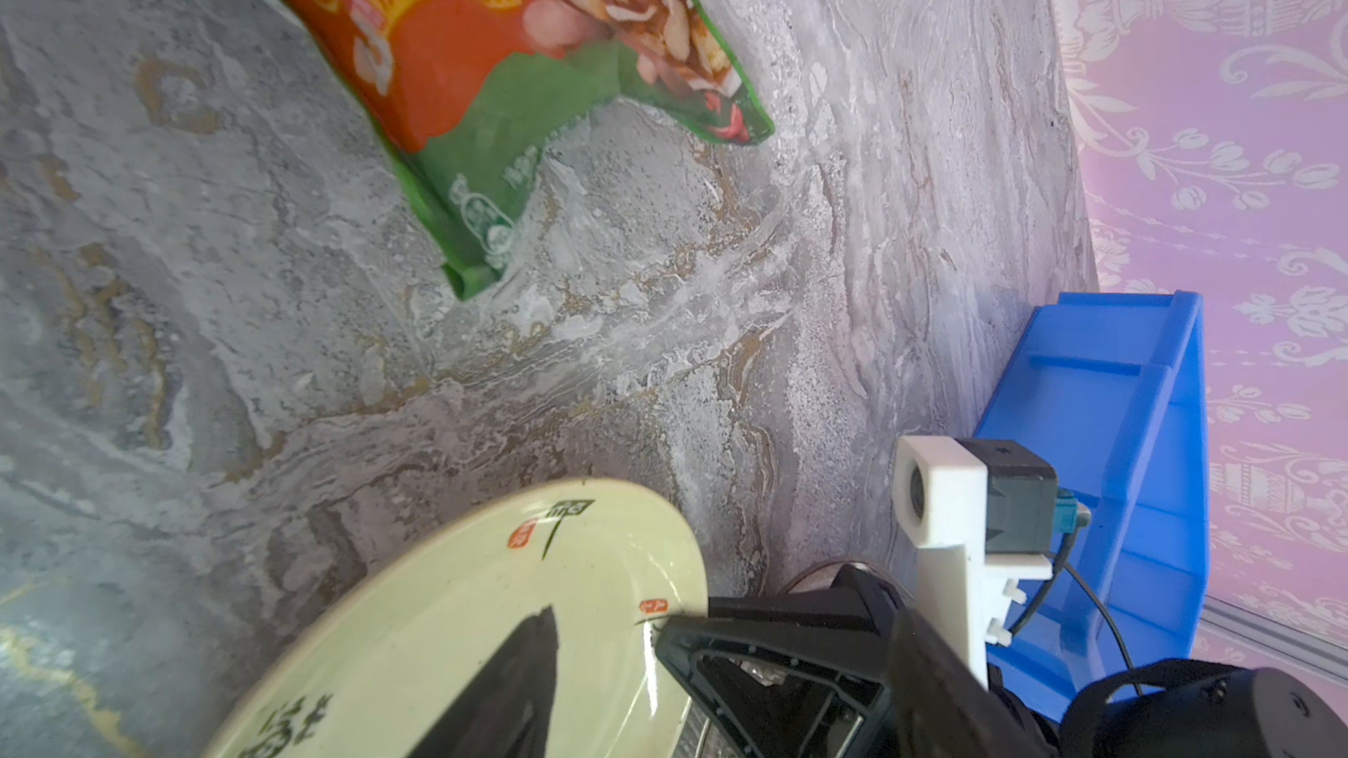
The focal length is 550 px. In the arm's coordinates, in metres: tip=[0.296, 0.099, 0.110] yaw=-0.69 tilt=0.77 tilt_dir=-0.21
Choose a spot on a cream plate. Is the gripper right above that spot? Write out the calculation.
Cream plate: at (586, 548)
Spot straight below the gripper: (546, 503)
Error right in the picture: about 0.018 m
Error up in the picture: about -0.024 m
Picture right, in the arm's axes = (cos(yaw), sin(yaw)) = (cos(-0.69), sin(-0.69)) = (0.771, -0.637)
Picture up, in the arm's axes = (-sin(yaw), cos(yaw)) = (0.637, 0.771)
Move = error right * picture right + error up * picture up = 0.018 * (0.771, -0.637) + (-0.024) * (0.637, 0.771) = (-0.001, -0.030) m
Target = tip + move = (0.296, 0.099) + (-0.001, -0.030) = (0.295, 0.069) m
Length of the move = sqrt((-0.001)^2 + (-0.030)^2) = 0.030 m
Lined up (within 0.02 m)? 0.030 >= 0.02, so no
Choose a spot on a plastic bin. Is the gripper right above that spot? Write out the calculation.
Plastic bin: at (1099, 396)
Spot straight below the gripper: (546, 503)
Error right in the picture: about 0.340 m
Error up in the picture: about -0.023 m, after correcting for the viewing angle (in raw pixels, the point is above the landing spot)
Picture right, in the arm's axes = (cos(yaw), sin(yaw)) = (cos(-0.69), sin(-0.69)) = (0.771, -0.637)
Picture up, in the arm's axes = (-sin(yaw), cos(yaw)) = (0.637, 0.771)
Move = error right * picture right + error up * picture up = 0.340 * (0.771, -0.637) + (-0.023) * (0.637, 0.771) = (0.247, -0.234) m
Target = tip + move = (0.296, 0.099) + (0.247, -0.234) = (0.543, -0.135) m
Length of the move = sqrt(0.247^2 + (-0.234)^2) = 0.340 m
Lined up (within 0.02 m)? 0.340 >= 0.02, so no
